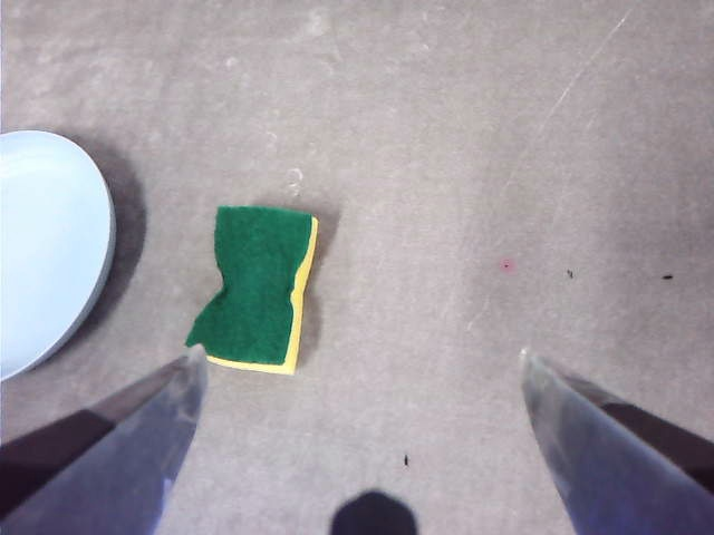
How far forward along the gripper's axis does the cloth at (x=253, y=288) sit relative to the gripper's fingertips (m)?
Roughly 0.17 meters ahead of the tips.

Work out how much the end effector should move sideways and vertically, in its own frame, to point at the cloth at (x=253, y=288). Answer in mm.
The alignment correction needed for the cloth at (x=253, y=288) in the gripper's frame is 70 millimeters to the left and 55 millimeters down.

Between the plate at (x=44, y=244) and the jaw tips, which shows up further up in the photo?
In the photo, the plate at (x=44, y=244) appears further up.

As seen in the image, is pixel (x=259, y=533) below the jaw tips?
Yes.

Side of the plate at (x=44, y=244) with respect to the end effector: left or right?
I'd say left.

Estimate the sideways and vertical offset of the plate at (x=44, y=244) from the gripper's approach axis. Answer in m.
It's 0.25 meters to the left and 0.05 meters down in the gripper's frame.

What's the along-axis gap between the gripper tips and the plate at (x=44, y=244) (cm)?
About 25 centimeters.

